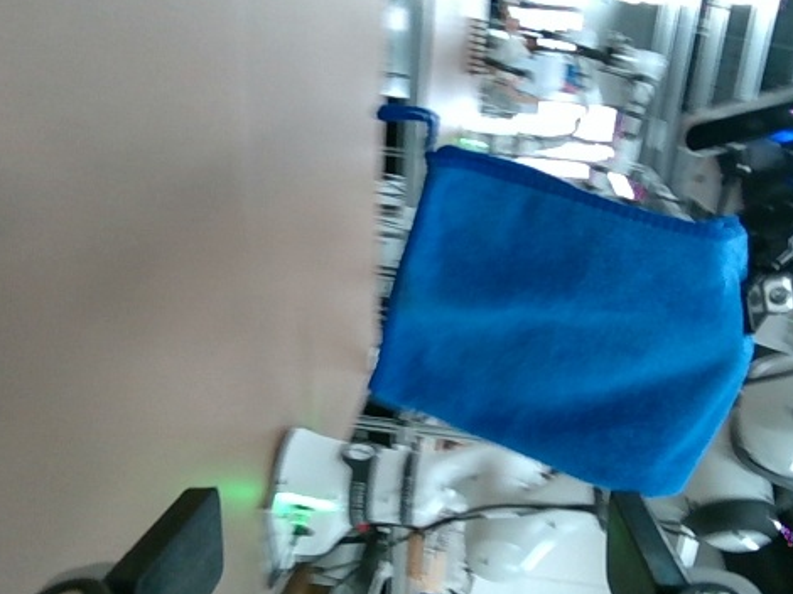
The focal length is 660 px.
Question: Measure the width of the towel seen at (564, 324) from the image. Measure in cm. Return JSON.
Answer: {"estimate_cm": 14.2}

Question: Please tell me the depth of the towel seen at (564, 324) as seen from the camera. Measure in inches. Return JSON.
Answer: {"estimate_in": 10.2}

